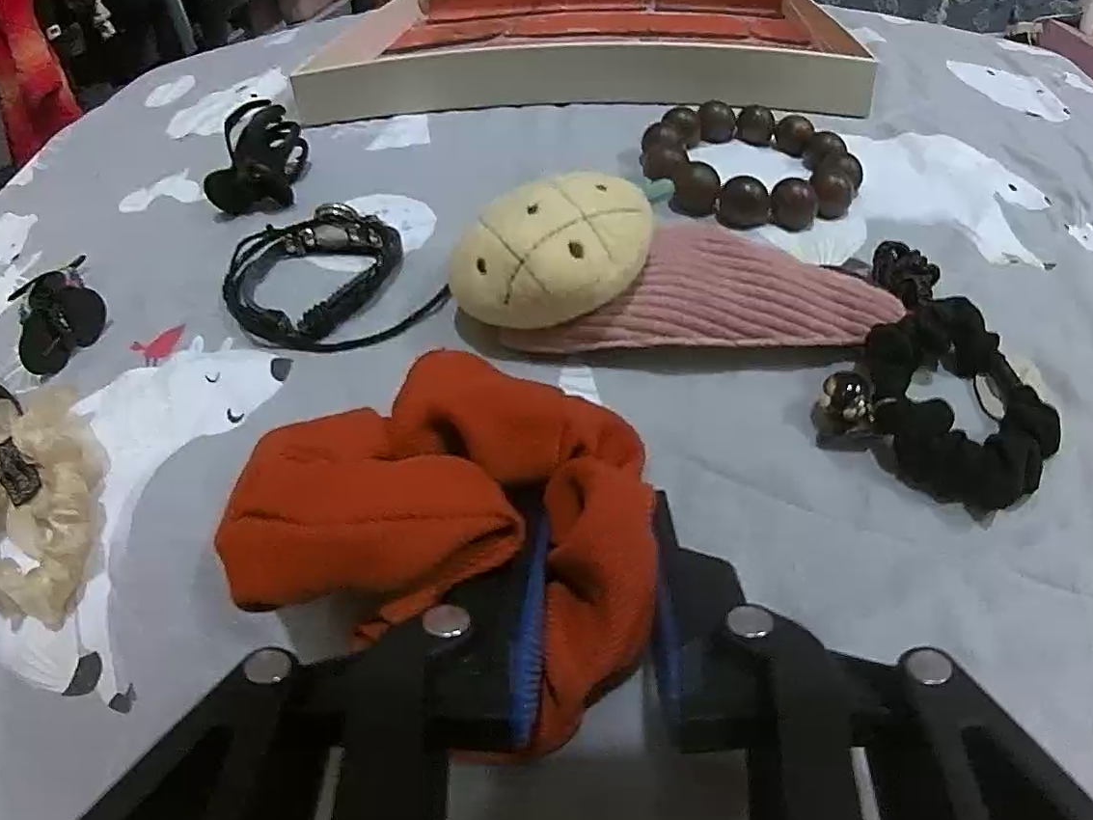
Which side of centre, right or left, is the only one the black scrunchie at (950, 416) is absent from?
left
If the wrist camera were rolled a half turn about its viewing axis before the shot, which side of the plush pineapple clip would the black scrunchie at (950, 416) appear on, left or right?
left
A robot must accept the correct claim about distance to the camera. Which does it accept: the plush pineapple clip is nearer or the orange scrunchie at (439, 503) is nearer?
the orange scrunchie is nearer
